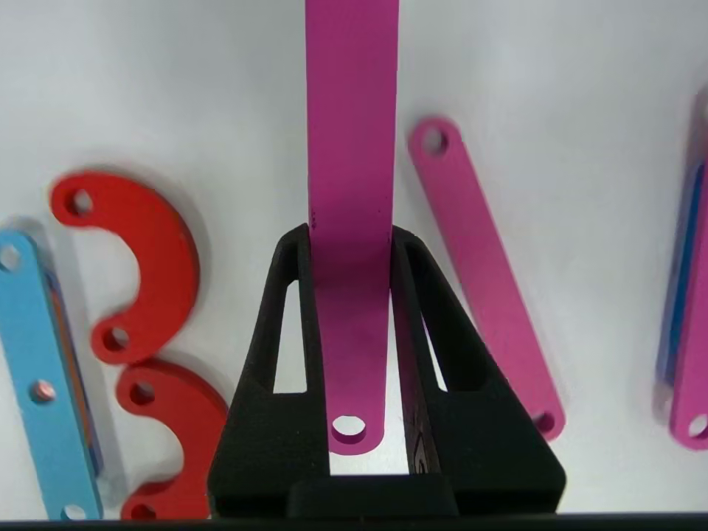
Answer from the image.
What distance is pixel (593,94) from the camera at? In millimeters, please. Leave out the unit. 176
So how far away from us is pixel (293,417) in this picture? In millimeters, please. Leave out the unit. 75
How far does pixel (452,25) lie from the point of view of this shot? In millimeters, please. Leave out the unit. 169
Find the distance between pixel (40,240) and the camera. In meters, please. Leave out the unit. 0.167
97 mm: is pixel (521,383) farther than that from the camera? yes
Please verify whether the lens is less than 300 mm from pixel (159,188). yes
